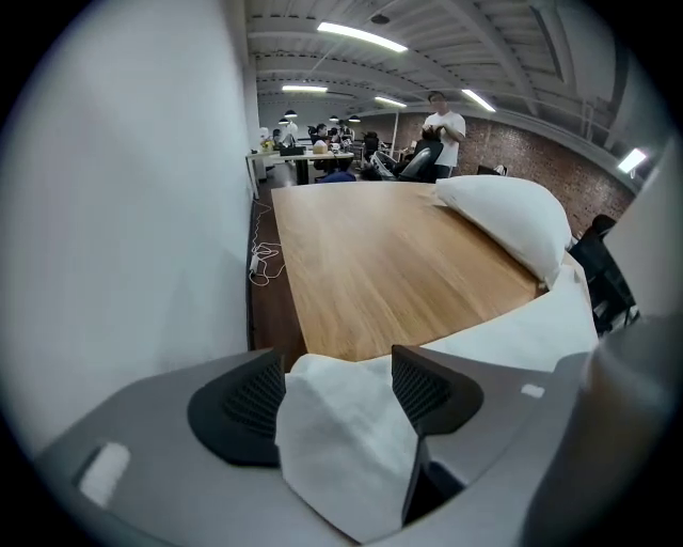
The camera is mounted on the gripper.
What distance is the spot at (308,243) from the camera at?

Around 0.255 meters

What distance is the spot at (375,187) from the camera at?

Around 0.503 meters

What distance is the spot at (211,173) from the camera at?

Around 0.710 meters

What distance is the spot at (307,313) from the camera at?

Around 0.164 meters

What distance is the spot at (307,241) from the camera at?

Around 0.256 meters

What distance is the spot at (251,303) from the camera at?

Around 1.018 meters

